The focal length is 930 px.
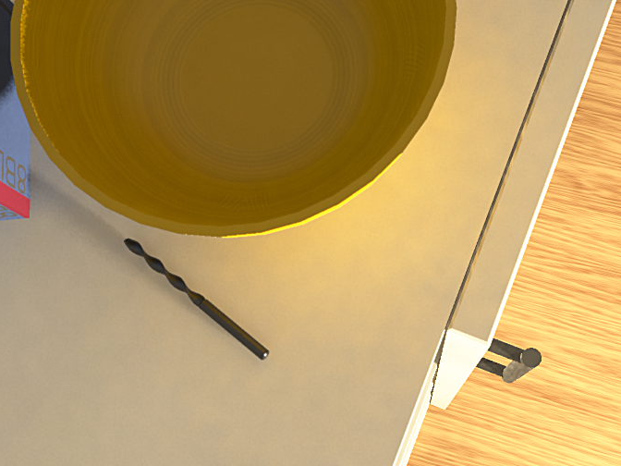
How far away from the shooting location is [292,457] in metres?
0.292

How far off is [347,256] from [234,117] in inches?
2.39

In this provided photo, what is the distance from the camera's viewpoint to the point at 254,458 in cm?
29.3

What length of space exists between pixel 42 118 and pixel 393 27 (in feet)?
0.373

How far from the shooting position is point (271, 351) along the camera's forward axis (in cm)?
30.0

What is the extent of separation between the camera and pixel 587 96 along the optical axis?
2.950 ft

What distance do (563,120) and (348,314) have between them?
9.5 centimetres

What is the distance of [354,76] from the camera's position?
1.023 feet

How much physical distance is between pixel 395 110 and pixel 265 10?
65 mm

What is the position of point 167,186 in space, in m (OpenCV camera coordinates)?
(-0.045, -0.015, 0.297)

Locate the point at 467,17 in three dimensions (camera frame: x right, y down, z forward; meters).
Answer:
(0.053, -0.074, 0.317)

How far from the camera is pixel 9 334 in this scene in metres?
0.311

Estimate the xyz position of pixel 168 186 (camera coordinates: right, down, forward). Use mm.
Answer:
(-45, -15, 298)

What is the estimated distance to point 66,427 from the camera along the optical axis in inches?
11.90

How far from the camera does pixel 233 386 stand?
0.299 m

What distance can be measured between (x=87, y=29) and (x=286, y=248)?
0.317 feet

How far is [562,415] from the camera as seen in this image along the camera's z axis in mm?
837

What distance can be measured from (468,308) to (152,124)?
121 mm
